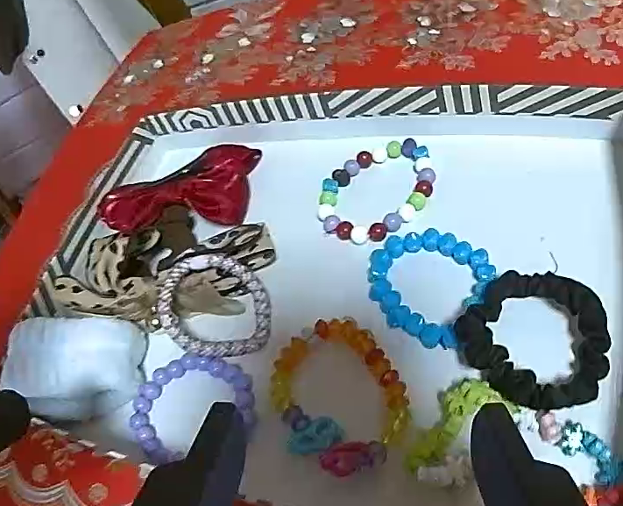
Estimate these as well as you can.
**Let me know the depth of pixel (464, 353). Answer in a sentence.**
Relative to the camera, pixel (464, 353) sits at a depth of 22.3 centimetres.

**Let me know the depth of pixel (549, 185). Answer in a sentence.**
Relative to the camera, pixel (549, 185) sits at a depth of 26.1 centimetres.

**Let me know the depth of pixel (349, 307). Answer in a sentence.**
Relative to the camera, pixel (349, 307) sits at a depth of 25.8 centimetres.

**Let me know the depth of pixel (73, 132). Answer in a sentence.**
Relative to the camera, pixel (73, 132) sits at a depth of 50.0 centimetres.

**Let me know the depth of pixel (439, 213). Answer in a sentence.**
Relative to the camera, pixel (439, 213) sits at a depth of 27.4 centimetres.

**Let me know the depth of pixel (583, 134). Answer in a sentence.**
Relative to the camera, pixel (583, 134) sits at a depth of 26.8 centimetres.

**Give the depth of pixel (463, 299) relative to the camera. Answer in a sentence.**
The estimated depth of pixel (463, 299) from the camera is 24.0 centimetres.

